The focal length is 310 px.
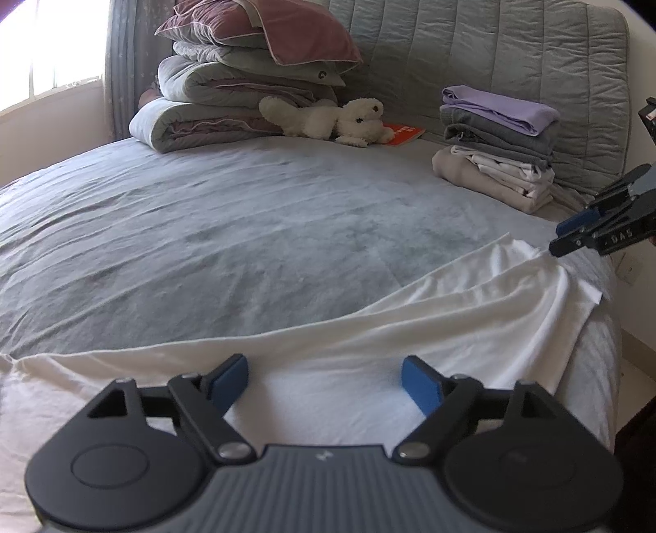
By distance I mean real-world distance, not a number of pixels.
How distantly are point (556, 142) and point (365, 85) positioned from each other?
634 mm

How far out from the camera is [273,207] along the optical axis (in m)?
0.336

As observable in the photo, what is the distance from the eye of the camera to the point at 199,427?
6.5 centimetres

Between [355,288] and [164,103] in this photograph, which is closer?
[355,288]

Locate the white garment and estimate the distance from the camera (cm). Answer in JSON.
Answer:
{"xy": [410, 328], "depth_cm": 17.3}

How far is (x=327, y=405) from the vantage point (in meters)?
0.132

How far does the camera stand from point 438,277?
0.222 metres

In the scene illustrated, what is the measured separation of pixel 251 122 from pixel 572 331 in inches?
33.62

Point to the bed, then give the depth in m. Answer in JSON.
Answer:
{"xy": [205, 230], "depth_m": 0.282}

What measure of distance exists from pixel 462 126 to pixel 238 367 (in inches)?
19.32

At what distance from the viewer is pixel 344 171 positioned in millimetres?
490

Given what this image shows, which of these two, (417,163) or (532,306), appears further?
(417,163)

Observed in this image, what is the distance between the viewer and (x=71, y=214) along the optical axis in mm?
343

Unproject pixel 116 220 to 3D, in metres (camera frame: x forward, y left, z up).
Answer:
(0.313, 0.259, 0.084)

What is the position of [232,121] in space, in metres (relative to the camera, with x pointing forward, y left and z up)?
(0.721, 0.250, 0.455)

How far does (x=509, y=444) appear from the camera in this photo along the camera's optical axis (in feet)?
0.178

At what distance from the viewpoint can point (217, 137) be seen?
723 millimetres
